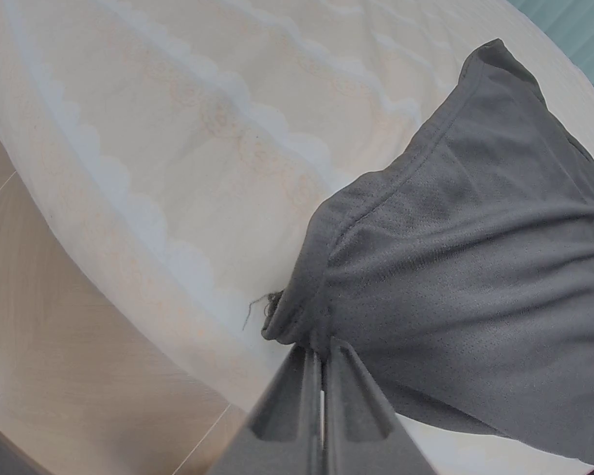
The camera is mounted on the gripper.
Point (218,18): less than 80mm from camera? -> no
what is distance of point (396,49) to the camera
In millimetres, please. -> Point (396,49) sits about 168mm away.
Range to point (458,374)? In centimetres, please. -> 10.5cm or so.
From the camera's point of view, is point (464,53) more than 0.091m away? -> yes
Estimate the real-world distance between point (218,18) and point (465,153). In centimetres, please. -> The distance is about 20.1cm.
